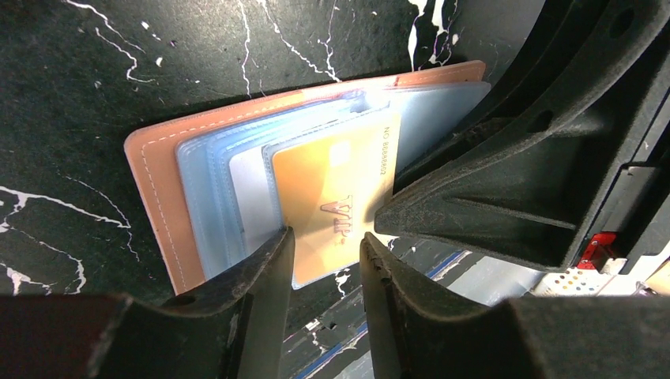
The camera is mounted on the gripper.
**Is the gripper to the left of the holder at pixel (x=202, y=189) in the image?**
no

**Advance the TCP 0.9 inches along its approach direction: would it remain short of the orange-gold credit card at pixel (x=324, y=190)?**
no

